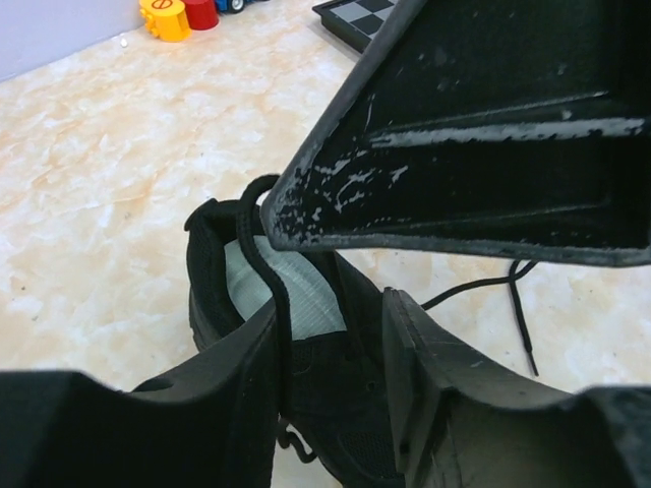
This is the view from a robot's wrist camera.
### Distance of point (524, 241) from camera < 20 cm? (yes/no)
yes

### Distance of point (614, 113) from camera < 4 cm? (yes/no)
no

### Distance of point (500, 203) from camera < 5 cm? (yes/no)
no

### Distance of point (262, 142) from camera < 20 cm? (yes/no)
no

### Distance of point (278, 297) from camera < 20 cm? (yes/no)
yes

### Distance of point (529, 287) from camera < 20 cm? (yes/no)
no

